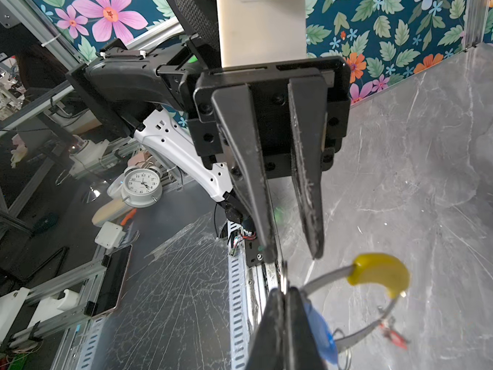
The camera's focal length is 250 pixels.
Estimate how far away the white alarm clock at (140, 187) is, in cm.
75.6
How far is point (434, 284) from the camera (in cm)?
40.2
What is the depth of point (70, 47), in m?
0.578
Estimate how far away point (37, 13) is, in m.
0.526
